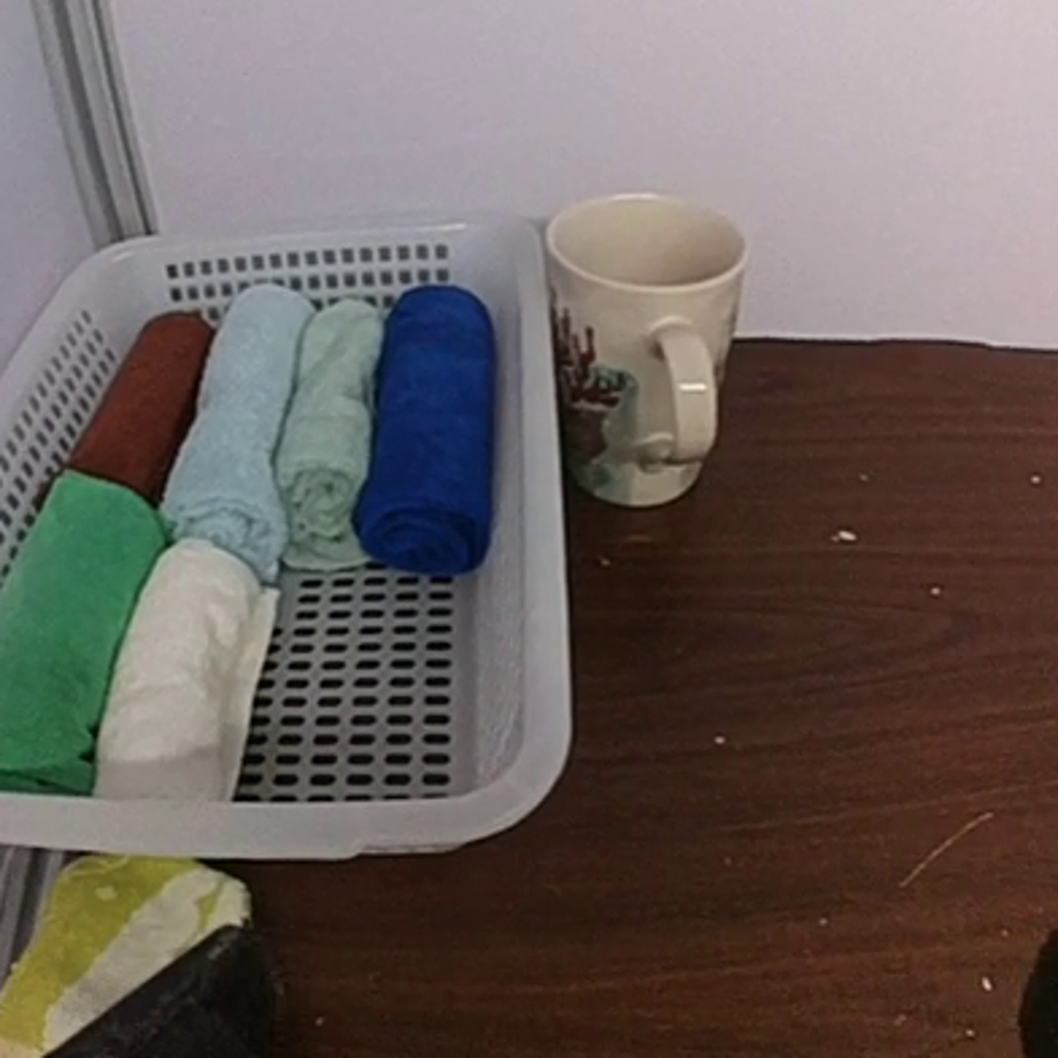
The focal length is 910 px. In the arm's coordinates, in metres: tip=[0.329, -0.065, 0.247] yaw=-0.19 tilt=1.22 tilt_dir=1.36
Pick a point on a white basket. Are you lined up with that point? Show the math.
White basket: pixel (411, 719)
Spot straight below the gripper: below the picture
Offset right in the picture ≈ -0.089 m
Offset up in the picture ≈ 0.175 m
Picture right, in the arm's axes = (cos(yaw), sin(yaw)) = (cos(-0.19), sin(-0.19)) = (0.982, -0.189)
Picture up, in the arm's axes = (-sin(yaw), cos(yaw)) = (0.189, 0.982)
Move = offset right × picture right + offset up × picture up = -0.089 × (0.982, -0.189) + 0.175 × (0.189, 0.982) = (-0.054, 0.189) m
Goal = tip + move = (0.329, -0.065) + (-0.054, 0.189) = (0.275, 0.124) m
Distance to move = √((-0.054)² + 0.189²) = 0.197 m
Lined up (within 0.02 m)? 0.197 ≥ 0.02, so no
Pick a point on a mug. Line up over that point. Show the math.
Mug: pixel (646, 441)
Spot straight below the gripper: below the picture
Offset right in the picture ≈ 0.008 m
Offset up in the picture ≈ 0.304 m
Picture right, in the arm's axes = (cos(yaw), sin(yaw)) = (cos(-0.19), sin(-0.19)) = (0.982, -0.189)
Picture up, in the arm's axes = (-sin(yaw), cos(yaw)) = (0.189, 0.982)
Move = offset right × picture right + offset up × picture up = 0.008 × (0.982, -0.189) + 0.304 × (0.189, 0.982) = (0.065, 0.297) m
Goal = tip + move = (0.329, -0.065) + (0.065, 0.297) = (0.394, 0.232) m
Distance to move = √(0.065² + 0.297²) = 0.304 m
Lined up to begin with (within 0.02 m)? 0.304 ≥ 0.02, so no
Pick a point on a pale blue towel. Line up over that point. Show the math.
Pale blue towel: pixel (219, 497)
Spot straight below the gripper: below the picture
Offset right in the picture ≈ -0.174 m
Offset up in the picture ≈ 0.230 m
Picture right, in the arm's axes = (cos(yaw), sin(yaw)) = (cos(-0.19), sin(-0.19)) = (0.982, -0.189)
Picture up, in the arm's axes = (-sin(yaw), cos(yaw)) = (0.189, 0.982)
Move = offset right × picture right + offset up × picture up = -0.174 × (0.982, -0.189) + 0.230 × (0.189, 0.982) = (-0.127, 0.259) m
Goal = tip + move = (0.329, -0.065) + (-0.127, 0.259) = (0.202, 0.194) m
Distance to move = √((-0.127)² + 0.259²) = 0.288 m
Lined up to begin with (within 0.02 m)? 0.288 ≥ 0.02, so no
